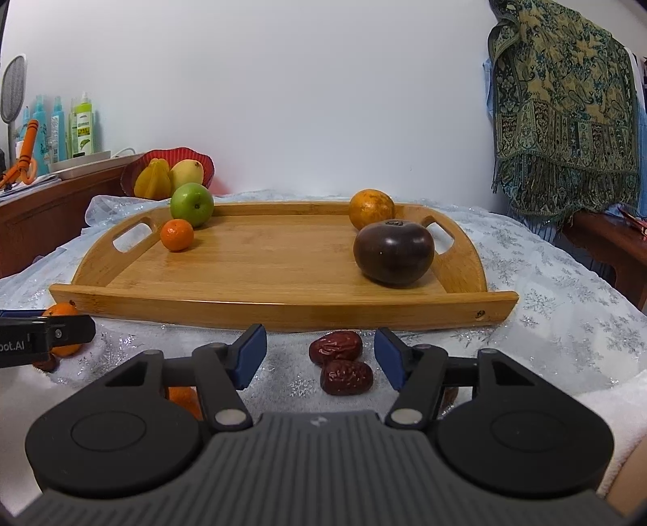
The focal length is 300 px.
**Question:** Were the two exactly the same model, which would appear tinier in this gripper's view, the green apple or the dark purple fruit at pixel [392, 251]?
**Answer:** the green apple

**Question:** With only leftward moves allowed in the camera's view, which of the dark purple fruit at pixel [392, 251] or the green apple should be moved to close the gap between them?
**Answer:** the dark purple fruit

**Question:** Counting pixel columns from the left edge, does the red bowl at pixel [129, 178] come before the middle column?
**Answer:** yes

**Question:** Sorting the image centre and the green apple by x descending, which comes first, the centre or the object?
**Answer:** the centre

